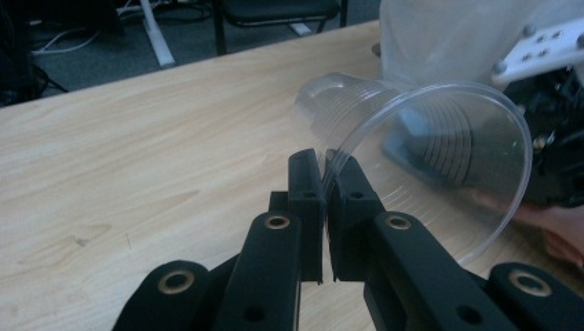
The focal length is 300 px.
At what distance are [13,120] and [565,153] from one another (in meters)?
0.46

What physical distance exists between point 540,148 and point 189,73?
353 mm

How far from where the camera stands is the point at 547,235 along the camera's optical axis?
0.676 feet

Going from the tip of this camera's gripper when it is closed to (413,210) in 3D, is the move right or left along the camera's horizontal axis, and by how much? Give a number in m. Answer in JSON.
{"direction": "right", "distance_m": 0.065}

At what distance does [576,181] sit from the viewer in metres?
0.17

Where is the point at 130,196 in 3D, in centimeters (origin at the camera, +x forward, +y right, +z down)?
(25.4, -13.8, 2.6)

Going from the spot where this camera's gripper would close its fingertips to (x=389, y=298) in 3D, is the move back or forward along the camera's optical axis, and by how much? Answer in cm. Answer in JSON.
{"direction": "back", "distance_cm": 4.3}

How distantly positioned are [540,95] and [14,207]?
0.38m

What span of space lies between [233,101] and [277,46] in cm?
13.3

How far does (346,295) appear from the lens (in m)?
0.21

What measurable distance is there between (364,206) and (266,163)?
0.689ft

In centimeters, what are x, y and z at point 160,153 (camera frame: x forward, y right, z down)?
(28.6, -12.6, -1.2)

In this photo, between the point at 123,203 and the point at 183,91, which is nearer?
the point at 123,203

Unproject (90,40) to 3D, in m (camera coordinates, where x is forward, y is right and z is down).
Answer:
(1.542, -1.050, -0.650)

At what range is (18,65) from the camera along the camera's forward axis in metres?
1.23

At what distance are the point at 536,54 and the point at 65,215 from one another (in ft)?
1.10

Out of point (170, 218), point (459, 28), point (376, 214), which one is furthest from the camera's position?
point (170, 218)

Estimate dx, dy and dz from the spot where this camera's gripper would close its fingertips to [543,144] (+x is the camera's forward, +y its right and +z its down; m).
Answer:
(0.054, 0.131, -0.014)

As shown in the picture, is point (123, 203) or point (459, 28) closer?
point (459, 28)

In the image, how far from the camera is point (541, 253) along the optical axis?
237mm

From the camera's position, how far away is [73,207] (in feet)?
0.80

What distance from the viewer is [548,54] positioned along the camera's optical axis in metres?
0.15

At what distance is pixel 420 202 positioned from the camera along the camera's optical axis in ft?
0.60

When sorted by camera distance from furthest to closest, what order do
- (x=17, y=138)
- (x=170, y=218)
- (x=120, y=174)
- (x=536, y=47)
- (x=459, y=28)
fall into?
(x=17, y=138) → (x=120, y=174) → (x=170, y=218) → (x=459, y=28) → (x=536, y=47)

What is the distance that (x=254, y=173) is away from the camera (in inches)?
10.90

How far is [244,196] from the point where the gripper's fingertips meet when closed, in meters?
0.16
